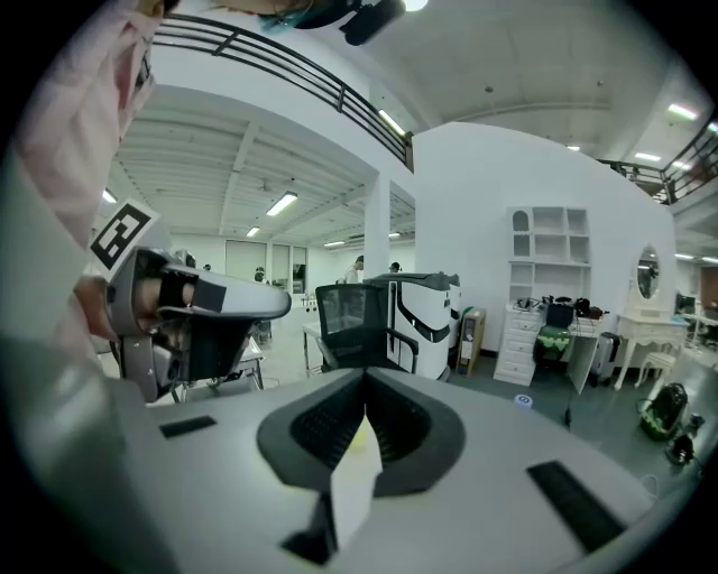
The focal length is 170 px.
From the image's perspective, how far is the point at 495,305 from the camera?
1801 millimetres

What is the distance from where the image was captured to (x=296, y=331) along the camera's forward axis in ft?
11.592

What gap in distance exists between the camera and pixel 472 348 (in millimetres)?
1457

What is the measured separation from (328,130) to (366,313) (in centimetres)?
177.0

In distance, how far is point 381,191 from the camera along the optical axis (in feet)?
6.114

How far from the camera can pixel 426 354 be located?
1.102 metres

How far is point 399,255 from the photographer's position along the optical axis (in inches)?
203.21

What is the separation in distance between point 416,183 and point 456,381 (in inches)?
110.91

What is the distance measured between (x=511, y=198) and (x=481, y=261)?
0.889 meters

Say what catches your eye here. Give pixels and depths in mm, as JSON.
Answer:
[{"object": "chair", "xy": [359, 308], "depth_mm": 1201}]

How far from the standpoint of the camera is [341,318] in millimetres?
1111

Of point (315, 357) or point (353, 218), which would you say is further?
point (353, 218)

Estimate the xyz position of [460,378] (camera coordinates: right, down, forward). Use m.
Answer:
(0.953, 0.952, 1.470)

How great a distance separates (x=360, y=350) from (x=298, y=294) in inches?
199.48

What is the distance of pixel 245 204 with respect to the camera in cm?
283.0

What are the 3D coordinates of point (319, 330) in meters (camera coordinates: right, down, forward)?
(-0.479, 0.447, 1.616)

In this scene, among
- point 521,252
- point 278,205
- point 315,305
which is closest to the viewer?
point 521,252

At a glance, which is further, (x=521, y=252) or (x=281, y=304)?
(x=521, y=252)
